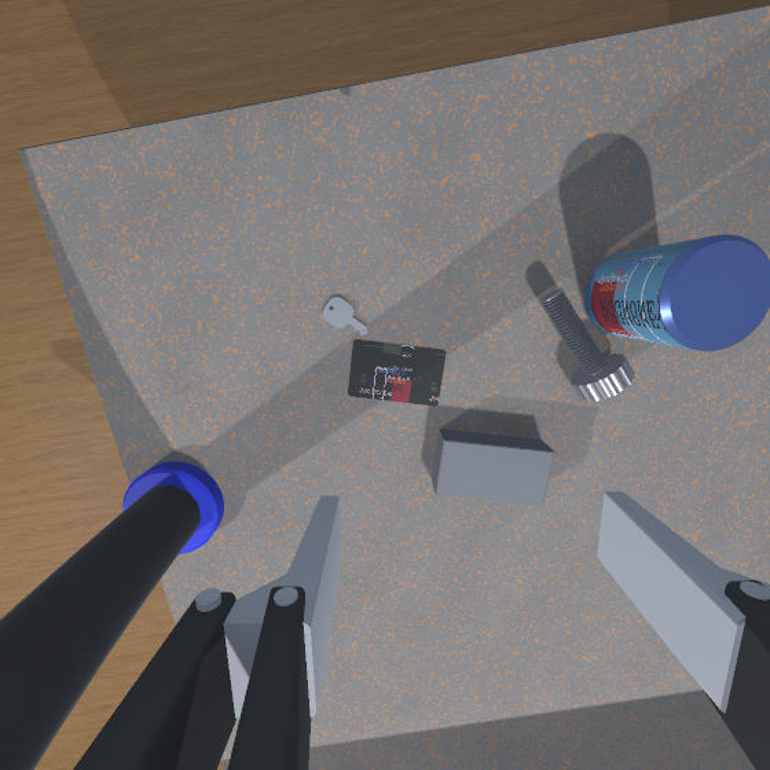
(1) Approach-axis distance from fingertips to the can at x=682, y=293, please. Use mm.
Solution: around 156 millimeters
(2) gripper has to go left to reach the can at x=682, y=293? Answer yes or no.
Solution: no
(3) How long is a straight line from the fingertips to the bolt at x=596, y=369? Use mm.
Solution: around 279 millimeters
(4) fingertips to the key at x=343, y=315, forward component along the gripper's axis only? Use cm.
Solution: around 26.0 centimeters
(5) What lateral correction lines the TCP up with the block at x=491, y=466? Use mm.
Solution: right by 69 millimeters
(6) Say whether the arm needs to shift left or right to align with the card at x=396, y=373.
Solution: left
